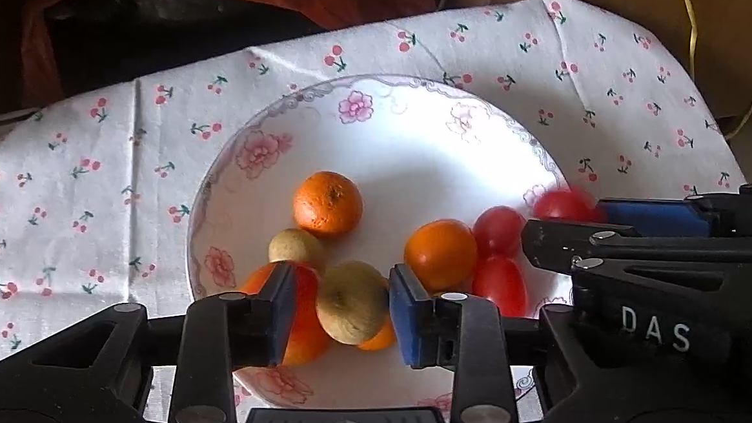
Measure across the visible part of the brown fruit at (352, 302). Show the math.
True size ≈ 2.7 cm
Endpoints: (352, 261), (352, 344)
Size in the image = 344 − 261 = 83 px
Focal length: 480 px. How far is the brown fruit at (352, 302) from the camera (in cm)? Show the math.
Distance from the camera = focal length × true size ÷ size in the image = 480 × 2.7 ÷ 83 = 15.6 cm
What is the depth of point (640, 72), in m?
0.306
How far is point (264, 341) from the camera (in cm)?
10.4
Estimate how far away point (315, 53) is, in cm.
30.5
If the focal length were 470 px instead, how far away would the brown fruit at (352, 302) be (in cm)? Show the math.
Distance from the camera = focal length × true size ÷ size in the image = 470 × 2.7 ÷ 83 = 15.3 cm
